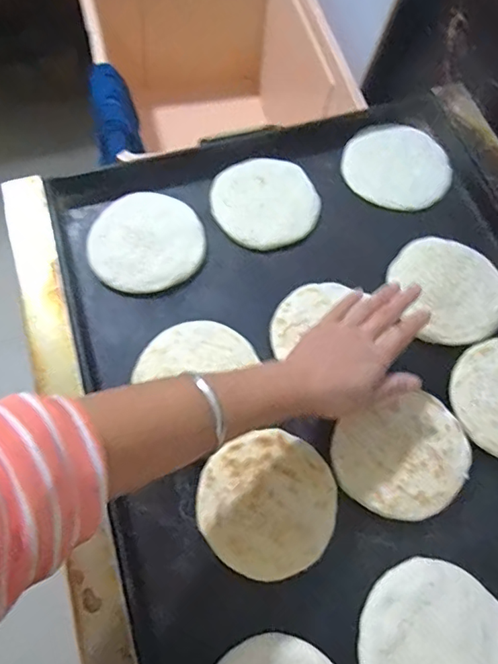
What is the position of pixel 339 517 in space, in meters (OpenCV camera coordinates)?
(0.085, 0.172, 0.481)

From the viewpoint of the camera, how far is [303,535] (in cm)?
46.4

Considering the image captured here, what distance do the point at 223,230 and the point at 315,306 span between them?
0.142 m

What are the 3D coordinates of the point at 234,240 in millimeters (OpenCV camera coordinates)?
(-16, -105, 596)

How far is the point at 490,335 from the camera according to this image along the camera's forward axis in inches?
21.55

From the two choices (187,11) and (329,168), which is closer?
(329,168)

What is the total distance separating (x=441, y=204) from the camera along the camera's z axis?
2.063 ft

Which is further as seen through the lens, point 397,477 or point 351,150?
point 351,150

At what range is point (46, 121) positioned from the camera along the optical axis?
161.0 cm

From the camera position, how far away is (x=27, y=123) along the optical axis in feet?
5.317

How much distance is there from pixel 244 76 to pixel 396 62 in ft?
1.871

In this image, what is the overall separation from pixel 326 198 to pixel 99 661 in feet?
1.709

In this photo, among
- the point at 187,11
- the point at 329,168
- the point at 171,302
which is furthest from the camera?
the point at 187,11

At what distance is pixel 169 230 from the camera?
591mm

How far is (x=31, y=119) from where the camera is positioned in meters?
1.616

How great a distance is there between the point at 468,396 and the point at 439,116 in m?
0.353

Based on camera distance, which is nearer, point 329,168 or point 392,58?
point 329,168

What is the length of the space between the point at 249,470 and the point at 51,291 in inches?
10.83

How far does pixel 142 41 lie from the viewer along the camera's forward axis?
1.179 metres

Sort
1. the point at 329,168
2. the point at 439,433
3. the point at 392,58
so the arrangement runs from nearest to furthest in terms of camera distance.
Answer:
the point at 439,433 < the point at 329,168 < the point at 392,58

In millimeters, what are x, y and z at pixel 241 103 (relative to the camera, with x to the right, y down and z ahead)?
(-17, -526, 1194)

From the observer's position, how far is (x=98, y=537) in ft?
1.442

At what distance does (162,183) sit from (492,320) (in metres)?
0.410
